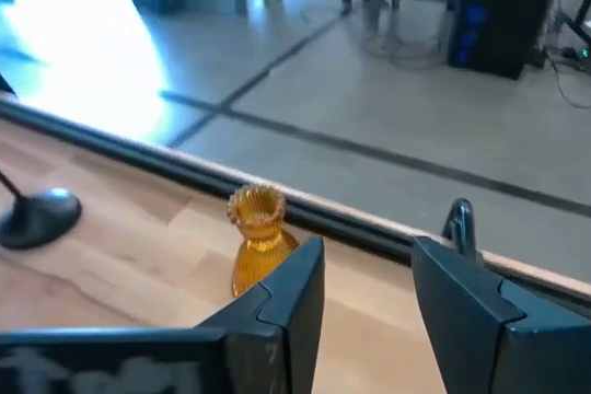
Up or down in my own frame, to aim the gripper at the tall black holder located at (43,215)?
Down.
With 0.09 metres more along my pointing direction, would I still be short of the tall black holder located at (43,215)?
Yes.
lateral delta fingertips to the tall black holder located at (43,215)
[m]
Left by 0.289 metres.
